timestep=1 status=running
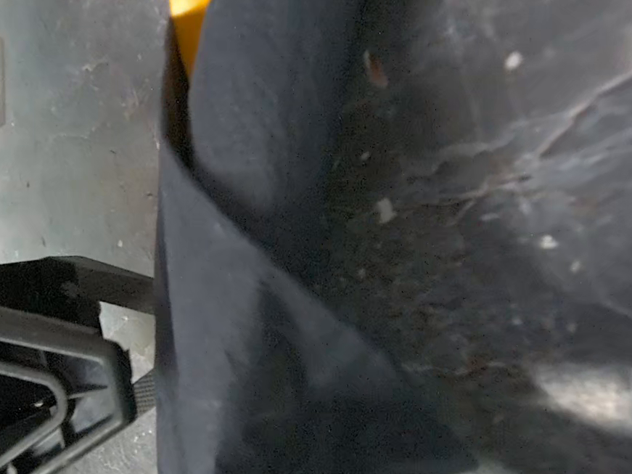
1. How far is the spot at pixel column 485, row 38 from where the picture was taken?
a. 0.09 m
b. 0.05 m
a
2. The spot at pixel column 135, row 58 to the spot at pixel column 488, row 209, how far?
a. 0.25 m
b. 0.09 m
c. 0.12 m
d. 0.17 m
c
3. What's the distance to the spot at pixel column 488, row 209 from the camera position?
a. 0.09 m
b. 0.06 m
a
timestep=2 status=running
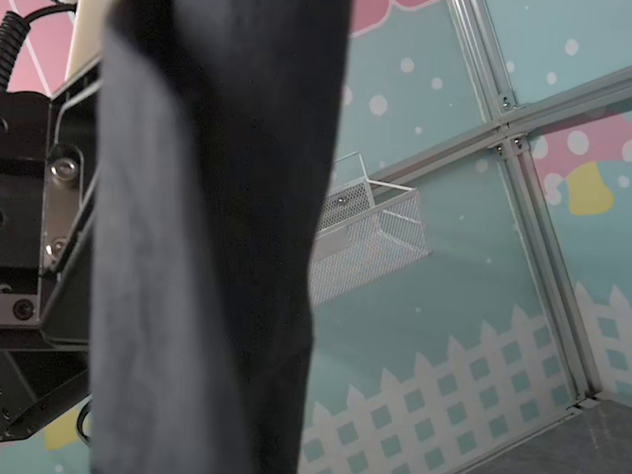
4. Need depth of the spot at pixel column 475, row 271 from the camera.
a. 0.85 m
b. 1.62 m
a
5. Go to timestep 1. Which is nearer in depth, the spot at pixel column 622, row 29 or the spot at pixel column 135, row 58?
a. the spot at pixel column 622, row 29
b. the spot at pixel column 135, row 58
a
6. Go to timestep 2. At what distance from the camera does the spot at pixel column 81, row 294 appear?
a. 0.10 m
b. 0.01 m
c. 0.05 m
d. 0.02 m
a
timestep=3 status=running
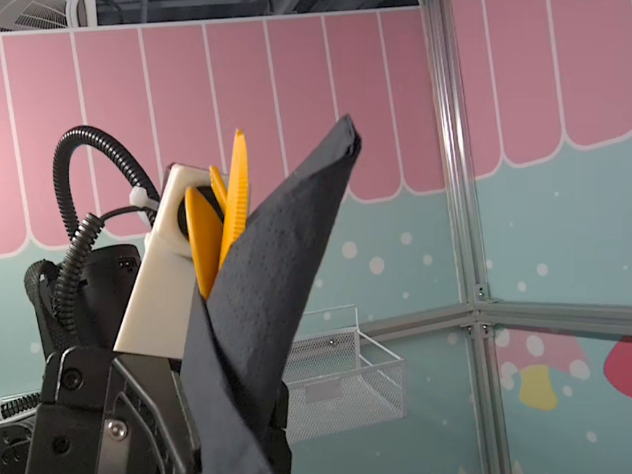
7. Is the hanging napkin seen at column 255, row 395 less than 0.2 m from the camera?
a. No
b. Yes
b
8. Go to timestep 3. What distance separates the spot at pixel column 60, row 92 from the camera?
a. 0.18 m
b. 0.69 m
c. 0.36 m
b
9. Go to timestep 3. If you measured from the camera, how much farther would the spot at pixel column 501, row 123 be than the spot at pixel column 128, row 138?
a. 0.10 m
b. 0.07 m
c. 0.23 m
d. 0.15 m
d
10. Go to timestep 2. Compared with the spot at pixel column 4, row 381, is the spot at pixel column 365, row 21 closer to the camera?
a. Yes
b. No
b
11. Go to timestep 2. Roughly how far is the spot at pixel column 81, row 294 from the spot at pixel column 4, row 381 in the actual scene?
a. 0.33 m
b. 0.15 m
b
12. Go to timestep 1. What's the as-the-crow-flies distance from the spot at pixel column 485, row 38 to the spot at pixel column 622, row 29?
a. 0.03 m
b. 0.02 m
b
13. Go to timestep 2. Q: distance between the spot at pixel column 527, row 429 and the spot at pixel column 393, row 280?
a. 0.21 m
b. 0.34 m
b
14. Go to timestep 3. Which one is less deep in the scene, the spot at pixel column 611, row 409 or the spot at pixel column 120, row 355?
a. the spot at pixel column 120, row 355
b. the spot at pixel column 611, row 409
a
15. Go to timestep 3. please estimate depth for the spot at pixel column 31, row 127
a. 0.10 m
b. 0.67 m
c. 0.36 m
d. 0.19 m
b
